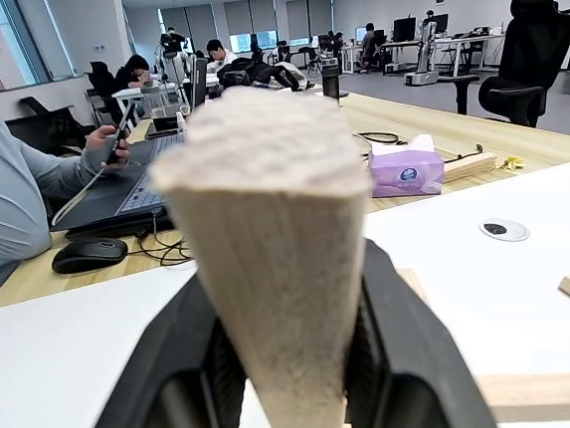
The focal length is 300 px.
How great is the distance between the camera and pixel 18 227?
51.5 centimetres

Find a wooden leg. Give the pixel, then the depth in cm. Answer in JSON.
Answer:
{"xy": [270, 213], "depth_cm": 4.6}

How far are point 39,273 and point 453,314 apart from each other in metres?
0.57

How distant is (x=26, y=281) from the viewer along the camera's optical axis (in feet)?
1.49

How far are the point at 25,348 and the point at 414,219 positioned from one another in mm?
501

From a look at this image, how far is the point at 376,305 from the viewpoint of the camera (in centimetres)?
5.9

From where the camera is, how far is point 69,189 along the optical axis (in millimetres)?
782

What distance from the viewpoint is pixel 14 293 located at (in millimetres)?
434

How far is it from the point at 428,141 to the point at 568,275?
303mm

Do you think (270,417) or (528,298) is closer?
(270,417)

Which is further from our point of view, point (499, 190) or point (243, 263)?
point (499, 190)

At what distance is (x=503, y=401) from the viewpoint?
0.21 metres

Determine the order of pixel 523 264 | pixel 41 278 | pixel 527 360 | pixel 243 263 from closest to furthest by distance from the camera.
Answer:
pixel 243 263 → pixel 527 360 → pixel 523 264 → pixel 41 278

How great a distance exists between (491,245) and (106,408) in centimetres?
42.3

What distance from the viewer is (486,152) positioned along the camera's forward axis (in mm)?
606

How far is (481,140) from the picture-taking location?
2.181 ft

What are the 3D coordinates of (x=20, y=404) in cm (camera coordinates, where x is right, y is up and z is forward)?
(-24.1, -17.4, 27.0)

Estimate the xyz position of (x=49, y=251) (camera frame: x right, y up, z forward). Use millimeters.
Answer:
(-400, -65, 527)
